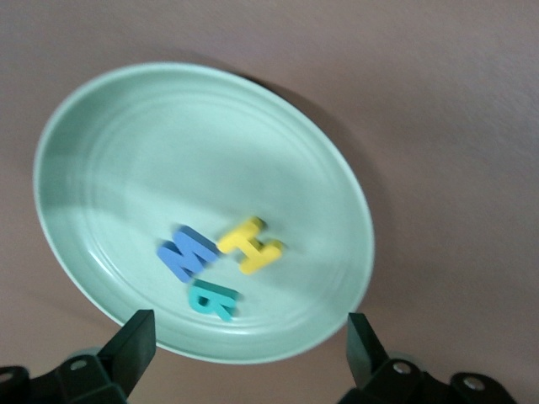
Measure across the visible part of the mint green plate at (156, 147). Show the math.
Physical size ≈ 19.2 cm
Edge pixels: (47, 126), (361, 299)
Size in pixels = √((361 - 47)² + (299 - 126)²) = 359 px
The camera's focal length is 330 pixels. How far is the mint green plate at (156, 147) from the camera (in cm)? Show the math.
Distance from the camera = focal length · physical size / size in pixels = 330 · 19.2 / 359 = 17.6 cm
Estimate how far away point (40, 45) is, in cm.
17.7
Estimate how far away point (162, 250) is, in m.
0.216
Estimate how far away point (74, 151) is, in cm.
18.7
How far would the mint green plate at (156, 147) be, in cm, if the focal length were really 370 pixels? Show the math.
Distance from the camera = focal length · physical size / size in pixels = 370 · 19.2 / 359 = 19.8 cm
